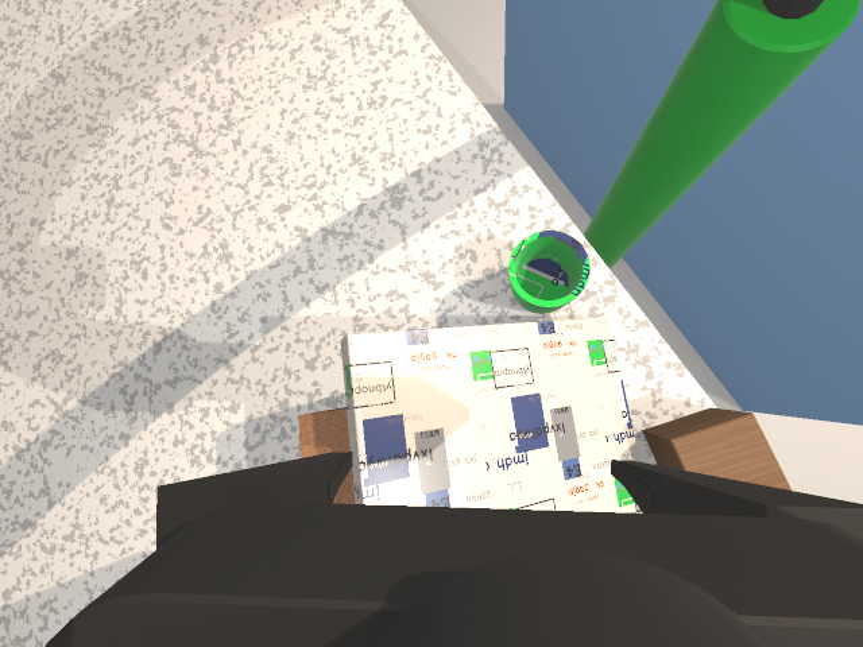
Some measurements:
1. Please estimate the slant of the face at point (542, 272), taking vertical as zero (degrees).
90
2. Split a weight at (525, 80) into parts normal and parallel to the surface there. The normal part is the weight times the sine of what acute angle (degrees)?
0
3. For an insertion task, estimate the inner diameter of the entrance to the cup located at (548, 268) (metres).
0.04
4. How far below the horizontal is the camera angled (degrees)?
77
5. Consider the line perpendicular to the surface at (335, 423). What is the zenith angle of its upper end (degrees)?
0
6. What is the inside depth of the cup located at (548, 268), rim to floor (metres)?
0.04
